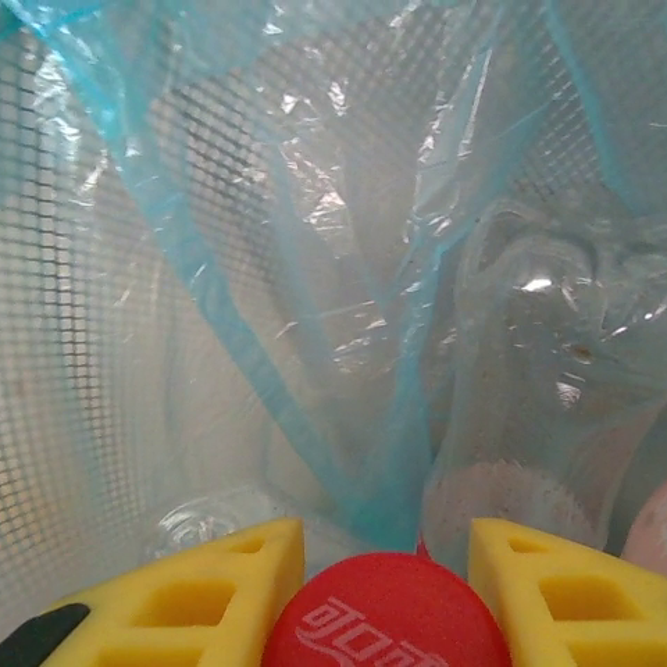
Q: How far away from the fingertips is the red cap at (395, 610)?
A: Something like 3.1 cm.
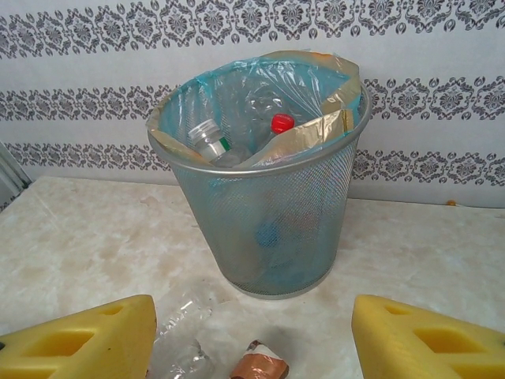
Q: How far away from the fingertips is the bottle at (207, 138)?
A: Something like 33.5 cm.
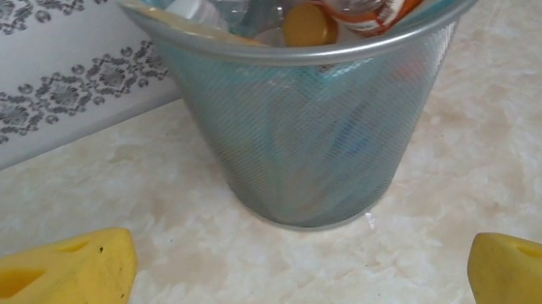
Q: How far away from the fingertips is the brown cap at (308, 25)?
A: Something like 21.0 cm.
